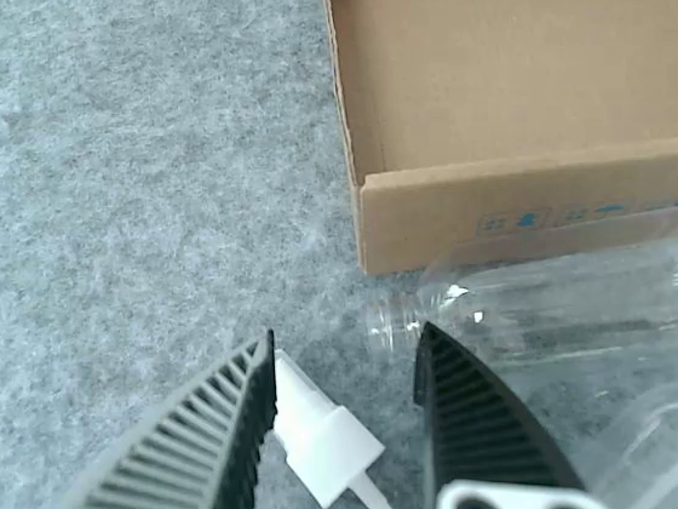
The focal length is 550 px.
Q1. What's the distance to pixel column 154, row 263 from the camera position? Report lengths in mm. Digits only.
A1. 224

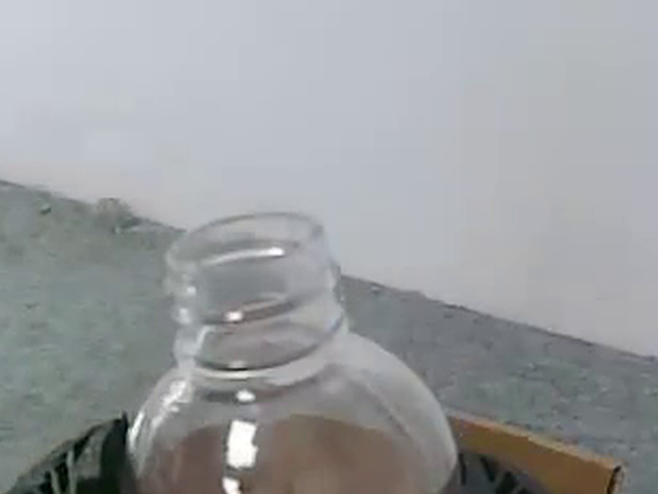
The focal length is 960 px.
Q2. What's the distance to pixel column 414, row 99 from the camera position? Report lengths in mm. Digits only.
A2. 494

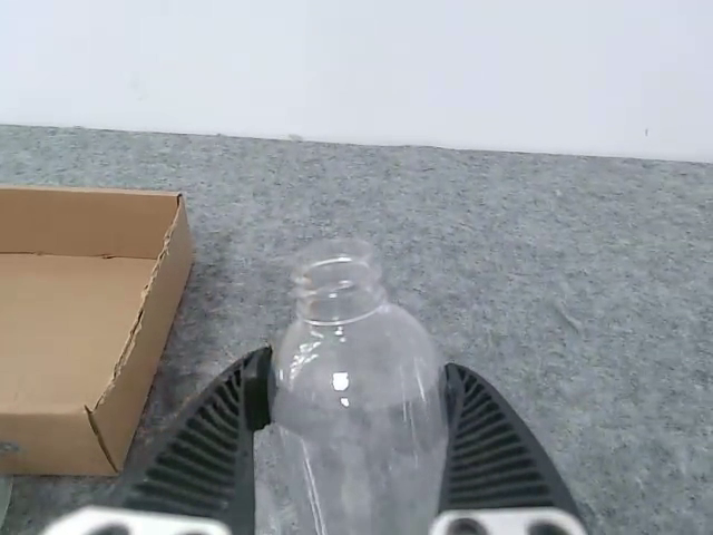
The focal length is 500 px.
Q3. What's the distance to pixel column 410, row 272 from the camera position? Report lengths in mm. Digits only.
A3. 344

